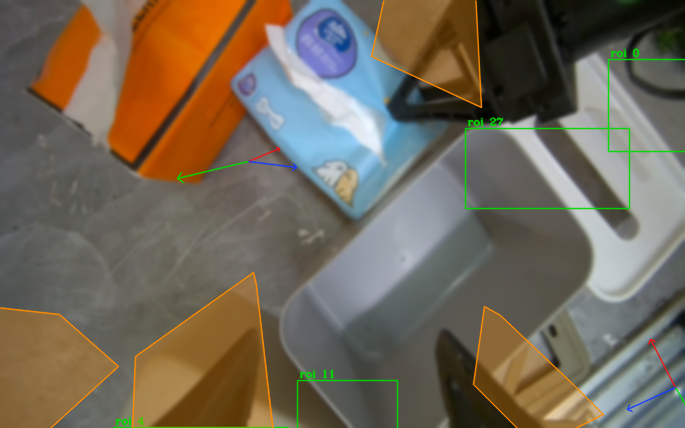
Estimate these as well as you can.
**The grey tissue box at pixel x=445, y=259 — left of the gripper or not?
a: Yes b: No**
b

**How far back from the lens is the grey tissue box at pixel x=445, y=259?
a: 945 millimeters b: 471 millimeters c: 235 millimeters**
c

